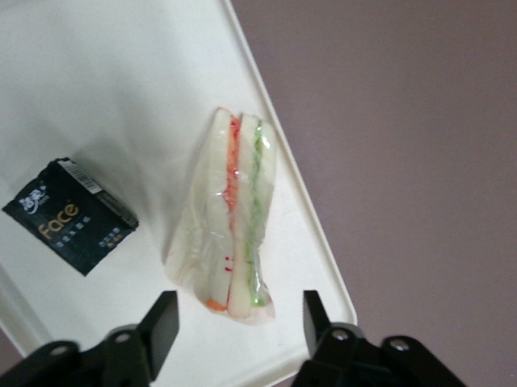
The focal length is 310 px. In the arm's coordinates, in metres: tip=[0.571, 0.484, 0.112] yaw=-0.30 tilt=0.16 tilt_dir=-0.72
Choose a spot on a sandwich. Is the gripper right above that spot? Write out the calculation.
Sandwich: at (235, 234)
Where the gripper would land: (237, 267)
Gap right in the image ~ 0.000 m
Gap up in the image ~ 0.016 m
Image right, in the arm's axes = (cos(yaw), sin(yaw)) = (cos(-0.30), sin(-0.30)) = (0.955, -0.296)
Image up, in the arm's axes = (-sin(yaw), cos(yaw)) = (0.296, 0.955)
Move = gap right * image right + gap up * image up = 0.000 * (0.955, -0.296) + 0.016 * (0.296, 0.955) = (0.005, 0.015) m
Goal = tip + move = (0.571, 0.484) + (0.005, 0.015) = (0.576, 0.499) m
Distance to move = sqrt(0.005**2 + 0.015**2) = 0.016 m
Lined up (within 0.02 m)? 0.016 < 0.02, so yes
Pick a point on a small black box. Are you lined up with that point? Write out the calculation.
Small black box: at (71, 213)
Where the gripper would land: (237, 267)
Gap right in the image ~ -0.113 m
Gap up in the image ~ 0.030 m
Image right, in the arm's axes = (cos(yaw), sin(yaw)) = (cos(-0.30), sin(-0.30)) = (0.955, -0.296)
Image up, in the arm's axes = (-sin(yaw), cos(yaw)) = (0.296, 0.955)
Move = gap right * image right + gap up * image up = -0.113 * (0.955, -0.296) + 0.030 * (0.296, 0.955) = (-0.099, 0.062) m
Goal = tip + move = (0.571, 0.484) + (-0.099, 0.062) = (0.472, 0.546) m
Distance to move = sqrt((-0.099)**2 + 0.062**2) = 0.117 m
Lined up (within 0.02 m)? 0.117 >= 0.02, so no
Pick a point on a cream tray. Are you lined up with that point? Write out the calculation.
Cream tray: at (122, 89)
Where the gripper would land: (237, 267)
Gap right in the image ~ -0.078 m
Gap up in the image ~ 0.117 m
Image right, in the arm's axes = (cos(yaw), sin(yaw)) = (cos(-0.30), sin(-0.30)) = (0.955, -0.296)
Image up, in the arm's axes = (-sin(yaw), cos(yaw)) = (0.296, 0.955)
Move = gap right * image right + gap up * image up = -0.078 * (0.955, -0.296) + 0.117 * (0.296, 0.955) = (-0.040, 0.135) m
Goal = tip + move = (0.571, 0.484) + (-0.040, 0.135) = (0.531, 0.619) m
Distance to move = sqrt((-0.040)**2 + 0.135**2) = 0.141 m
Lined up (within 0.02 m)? 0.141 >= 0.02, so no
